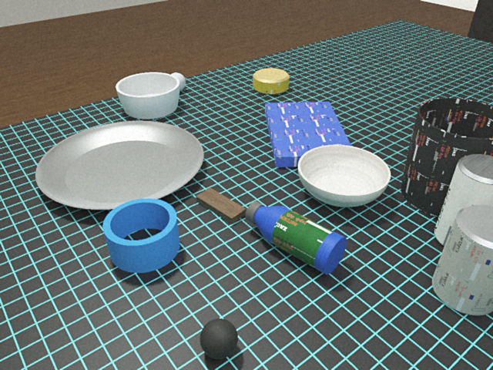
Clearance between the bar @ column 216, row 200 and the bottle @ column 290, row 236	0.9 inches
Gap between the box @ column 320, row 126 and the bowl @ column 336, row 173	0.4 inches
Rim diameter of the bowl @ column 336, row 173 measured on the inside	5.3 inches
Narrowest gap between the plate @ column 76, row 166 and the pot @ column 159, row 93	1.8 inches
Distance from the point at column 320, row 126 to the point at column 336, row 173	5.4 inches
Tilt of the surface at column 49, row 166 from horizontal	29 deg
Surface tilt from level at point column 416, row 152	89 deg
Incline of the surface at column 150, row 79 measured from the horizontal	84 deg
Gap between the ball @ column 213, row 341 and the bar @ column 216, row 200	7.2 inches
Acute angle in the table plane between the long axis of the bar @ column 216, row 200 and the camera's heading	47 deg
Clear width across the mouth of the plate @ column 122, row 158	10.6 inches
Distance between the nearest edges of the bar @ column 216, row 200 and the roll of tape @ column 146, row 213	2.7 inches
